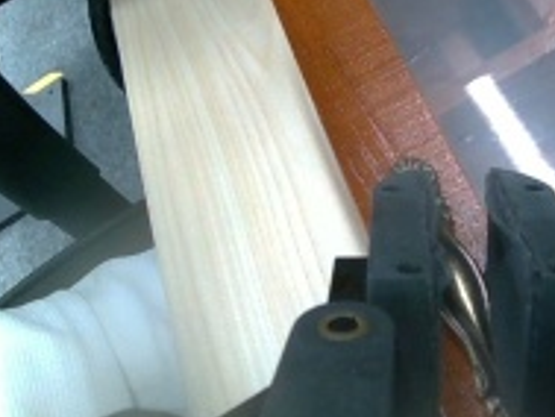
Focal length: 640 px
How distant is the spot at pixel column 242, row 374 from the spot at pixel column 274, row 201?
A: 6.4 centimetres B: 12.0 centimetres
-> A
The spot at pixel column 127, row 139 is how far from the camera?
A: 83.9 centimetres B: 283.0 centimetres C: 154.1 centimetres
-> C
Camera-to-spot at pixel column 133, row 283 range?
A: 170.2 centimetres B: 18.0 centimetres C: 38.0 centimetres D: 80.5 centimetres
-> C
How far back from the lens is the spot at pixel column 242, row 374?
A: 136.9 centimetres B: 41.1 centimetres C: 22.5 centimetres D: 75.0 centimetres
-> C
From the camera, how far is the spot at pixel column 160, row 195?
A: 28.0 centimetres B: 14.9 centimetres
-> A
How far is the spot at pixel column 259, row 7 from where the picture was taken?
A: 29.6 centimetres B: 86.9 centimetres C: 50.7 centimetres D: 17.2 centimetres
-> A
